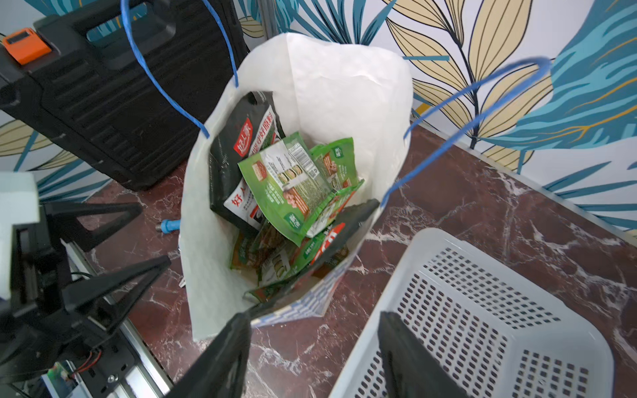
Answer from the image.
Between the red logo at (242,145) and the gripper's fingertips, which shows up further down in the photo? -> the gripper's fingertips
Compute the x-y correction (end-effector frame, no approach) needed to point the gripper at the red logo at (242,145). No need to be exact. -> left: 0.09 meters, up: 0.02 meters
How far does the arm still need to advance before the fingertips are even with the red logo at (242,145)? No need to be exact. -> around 0.21 meters
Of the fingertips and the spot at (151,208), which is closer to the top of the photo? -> the spot at (151,208)
